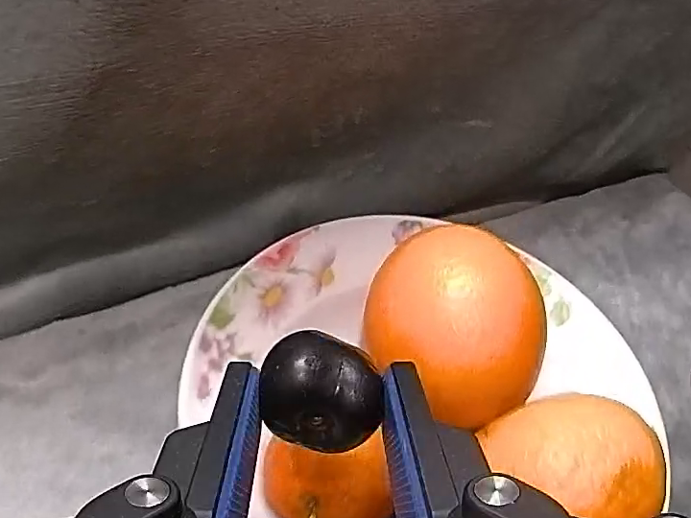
Prompt: depth check: the flowered white plate at pixel x=238, y=301 vs the dark plum at pixel x=321, y=392, which is farther
Response: The flowered white plate

Prompt: Check whether the dark plum at pixel x=321, y=392 measures more than 10 millimetres from side to side. Write 1 for yes and 0 for no.
Response: 1

